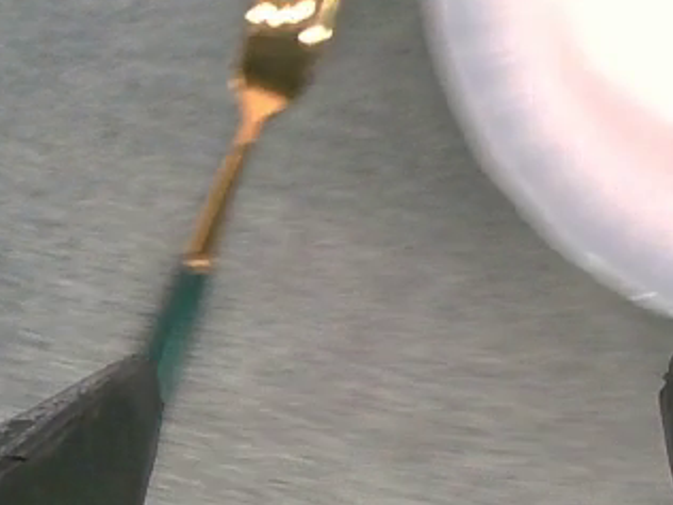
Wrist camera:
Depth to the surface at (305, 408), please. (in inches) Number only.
10.6
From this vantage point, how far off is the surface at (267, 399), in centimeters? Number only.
26.9
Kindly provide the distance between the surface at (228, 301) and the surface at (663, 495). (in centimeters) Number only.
15.9
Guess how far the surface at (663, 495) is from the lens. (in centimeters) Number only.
27.0
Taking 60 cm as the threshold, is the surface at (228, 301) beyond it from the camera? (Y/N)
N
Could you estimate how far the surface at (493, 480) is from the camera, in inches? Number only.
10.6
